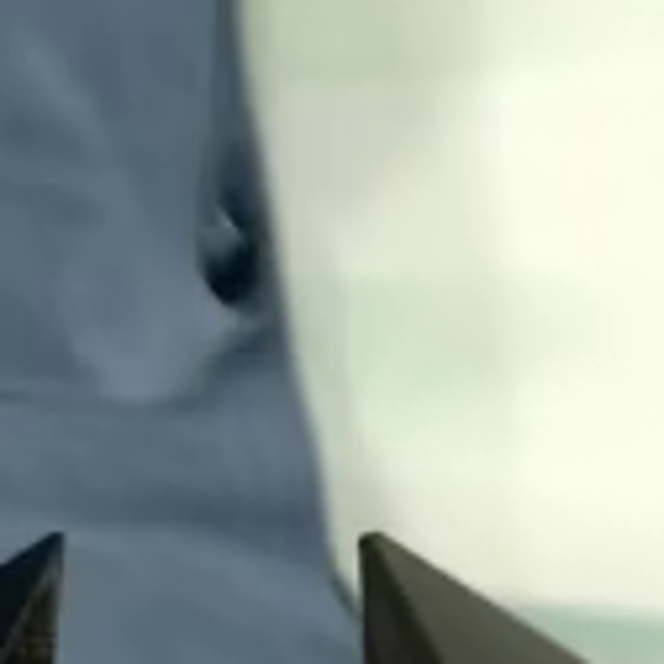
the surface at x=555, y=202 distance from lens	8.8 inches
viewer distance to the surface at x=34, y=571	6.7 inches
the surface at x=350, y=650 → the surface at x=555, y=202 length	5.3 inches
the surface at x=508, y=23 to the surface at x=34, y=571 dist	4.7 inches
